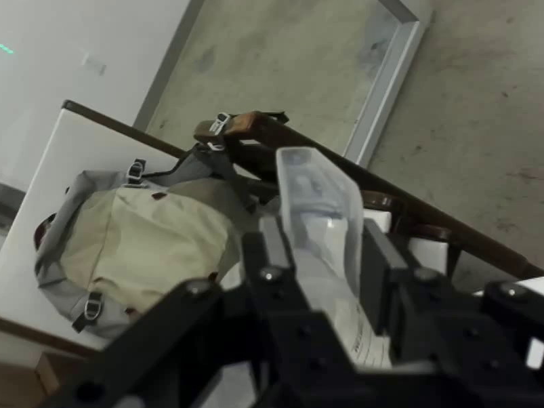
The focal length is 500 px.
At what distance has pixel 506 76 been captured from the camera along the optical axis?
143.2 centimetres

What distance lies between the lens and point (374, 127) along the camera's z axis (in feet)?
5.52

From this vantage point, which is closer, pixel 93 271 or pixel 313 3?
pixel 93 271

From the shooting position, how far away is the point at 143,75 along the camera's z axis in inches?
53.40

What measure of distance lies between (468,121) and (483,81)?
0.417 ft

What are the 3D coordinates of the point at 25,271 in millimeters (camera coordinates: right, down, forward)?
(-493, 135, 956)

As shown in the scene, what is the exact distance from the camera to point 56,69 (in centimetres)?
119.9

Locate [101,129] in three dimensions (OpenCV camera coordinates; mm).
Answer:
(-362, -159, 1024)

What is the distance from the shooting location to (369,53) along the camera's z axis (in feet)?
6.12

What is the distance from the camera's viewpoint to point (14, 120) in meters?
1.15

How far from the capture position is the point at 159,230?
2.940ft

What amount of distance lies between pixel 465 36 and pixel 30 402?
154.2cm

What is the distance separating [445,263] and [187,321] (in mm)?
792

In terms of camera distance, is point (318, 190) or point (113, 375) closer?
point (113, 375)

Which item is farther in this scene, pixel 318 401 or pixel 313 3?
pixel 313 3

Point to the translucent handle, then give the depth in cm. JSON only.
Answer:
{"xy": [323, 211], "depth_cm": 17.2}

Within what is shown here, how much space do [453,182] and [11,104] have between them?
1.17 meters

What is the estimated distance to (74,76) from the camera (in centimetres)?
123.1
